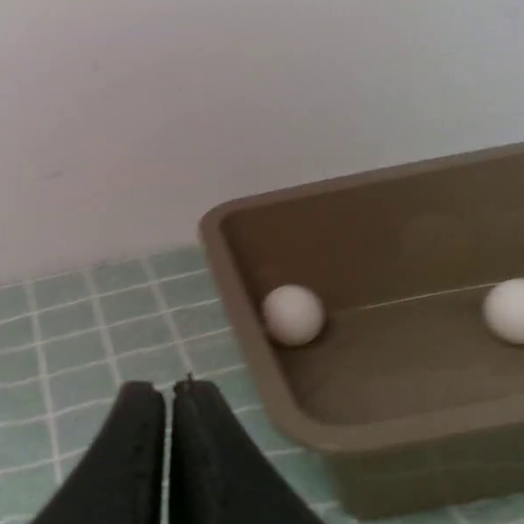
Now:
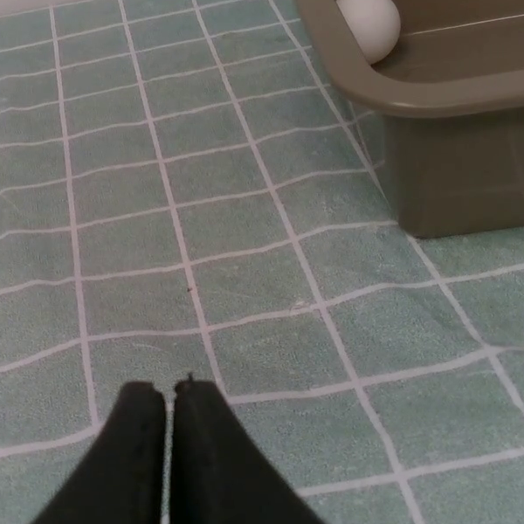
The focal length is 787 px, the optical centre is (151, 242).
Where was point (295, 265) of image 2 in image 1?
out of view
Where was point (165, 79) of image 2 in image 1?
[133, 354]
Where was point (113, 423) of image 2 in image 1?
on the gripper
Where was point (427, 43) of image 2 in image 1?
[351, 322]
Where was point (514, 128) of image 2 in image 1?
[414, 445]
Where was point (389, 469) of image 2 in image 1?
out of view
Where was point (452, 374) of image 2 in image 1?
out of view
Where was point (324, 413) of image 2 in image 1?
out of view
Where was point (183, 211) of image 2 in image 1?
hidden
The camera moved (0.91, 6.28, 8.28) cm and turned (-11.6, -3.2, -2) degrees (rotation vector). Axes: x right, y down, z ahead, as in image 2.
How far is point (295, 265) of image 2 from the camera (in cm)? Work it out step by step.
Same point in image 1: out of view, so can't triangulate
Depth by eye ≈ 33.1 cm
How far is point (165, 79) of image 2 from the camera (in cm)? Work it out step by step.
Same point in image 1: (133, 354)
Lens distortion: small
With the camera's turn undone = (133, 354) rotated by (11.6, 3.2, 2) degrees = (176, 194)
Shift in y = 194 − 79 = 115 px
Pixels from centre = 194 − 242 = -48 px
Depth = (focal length × move down − pixels from centre × move ahead) / shift = (787 × 6.28 − (-48) × 8.28) / 115 = (4942.36 − (-397.44)) / 115 = 5339.8 / 115 = 46.4 cm
